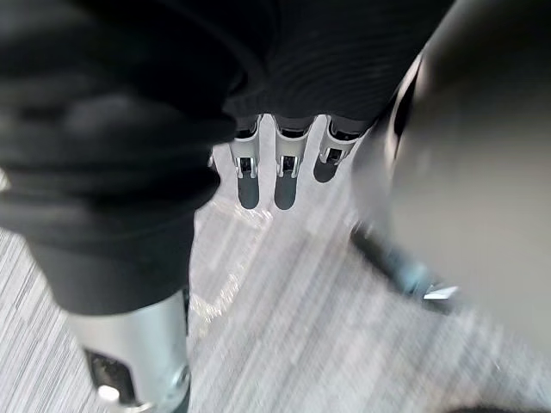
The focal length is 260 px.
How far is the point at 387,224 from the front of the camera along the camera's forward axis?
0.135 m

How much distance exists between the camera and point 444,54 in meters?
0.089

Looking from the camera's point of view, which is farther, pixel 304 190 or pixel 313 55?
pixel 304 190

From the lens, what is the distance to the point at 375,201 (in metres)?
0.133

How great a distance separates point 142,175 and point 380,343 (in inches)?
23.29

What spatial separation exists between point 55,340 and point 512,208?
47.60 inches

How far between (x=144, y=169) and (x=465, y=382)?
24.77 inches

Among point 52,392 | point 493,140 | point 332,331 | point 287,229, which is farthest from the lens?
point 52,392

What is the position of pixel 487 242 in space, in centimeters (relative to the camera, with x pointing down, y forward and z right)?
(0.9, 9.5, 8.0)

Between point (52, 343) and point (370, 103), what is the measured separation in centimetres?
120.7

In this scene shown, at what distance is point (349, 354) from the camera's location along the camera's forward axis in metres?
0.536

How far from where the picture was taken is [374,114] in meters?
0.088

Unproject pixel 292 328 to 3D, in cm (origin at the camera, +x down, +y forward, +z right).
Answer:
(25.0, 59.0, 5.4)

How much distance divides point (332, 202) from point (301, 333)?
0.999ft

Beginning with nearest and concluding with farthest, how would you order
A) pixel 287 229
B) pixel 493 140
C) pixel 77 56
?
pixel 77 56
pixel 493 140
pixel 287 229

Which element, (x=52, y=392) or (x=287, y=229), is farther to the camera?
(x=52, y=392)

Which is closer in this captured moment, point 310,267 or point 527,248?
point 527,248

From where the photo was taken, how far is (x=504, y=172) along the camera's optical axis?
8.3cm

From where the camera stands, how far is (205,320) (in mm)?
679

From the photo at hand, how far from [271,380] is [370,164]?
60.2 centimetres

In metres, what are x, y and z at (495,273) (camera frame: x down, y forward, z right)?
(0.021, 0.098, 0.086)

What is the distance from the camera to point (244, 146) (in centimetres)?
12.8

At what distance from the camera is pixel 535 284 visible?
0.293 ft
